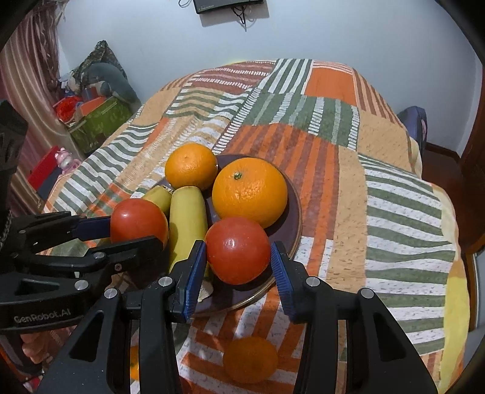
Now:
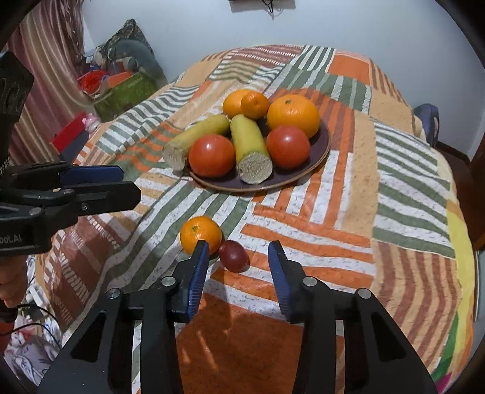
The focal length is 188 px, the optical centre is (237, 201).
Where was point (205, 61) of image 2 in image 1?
[165, 90]
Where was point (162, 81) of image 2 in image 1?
[137, 105]
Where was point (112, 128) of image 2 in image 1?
[66, 187]
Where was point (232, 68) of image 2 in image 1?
[191, 100]
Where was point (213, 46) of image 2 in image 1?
[185, 65]
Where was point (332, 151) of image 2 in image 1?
[303, 239]
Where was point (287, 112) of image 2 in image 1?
[235, 195]
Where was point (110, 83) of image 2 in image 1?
[83, 111]
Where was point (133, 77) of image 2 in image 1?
[106, 103]
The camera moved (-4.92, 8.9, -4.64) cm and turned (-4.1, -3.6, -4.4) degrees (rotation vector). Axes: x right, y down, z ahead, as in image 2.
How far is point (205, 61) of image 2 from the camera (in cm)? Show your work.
Same point in image 1: (165, 90)
Lens distortion: too large to triangulate
Estimated depth ~ 46.3 cm
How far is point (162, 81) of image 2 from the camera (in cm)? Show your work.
Same point in image 1: (137, 105)
Lens distortion: too large to triangulate
Estimated depth ~ 133.5 cm
